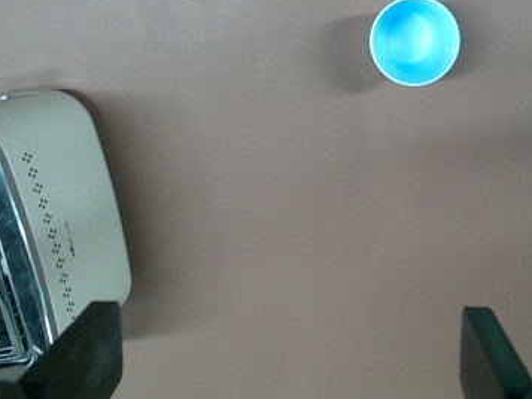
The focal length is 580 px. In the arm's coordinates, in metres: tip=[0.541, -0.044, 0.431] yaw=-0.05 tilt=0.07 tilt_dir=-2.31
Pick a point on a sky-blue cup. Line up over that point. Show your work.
Sky-blue cup: at (416, 34)
Going straight down, the gripper lands at: (337, 120)
Offset right in the picture ~ 0.080 m
Offset up in the picture ~ 0.086 m
Picture right, in the arm's axes = (cos(yaw), sin(yaw)) = (cos(-0.05), sin(-0.05)) = (0.999, -0.050)
Picture up, in the arm's axes = (-sin(yaw), cos(yaw)) = (0.050, 0.999)
Move = offset right * picture right + offset up * picture up = 0.080 * (0.999, -0.050) + 0.086 * (0.050, 0.999) = (0.084, 0.082) m
New position = tip + move = (0.541, -0.044) + (0.084, 0.082) = (0.625, 0.038) m
Distance to move = sqrt(0.084**2 + 0.082**2) = 0.117 m
Already lined up (within 0.02 m)? 0.117 >= 0.02, so no
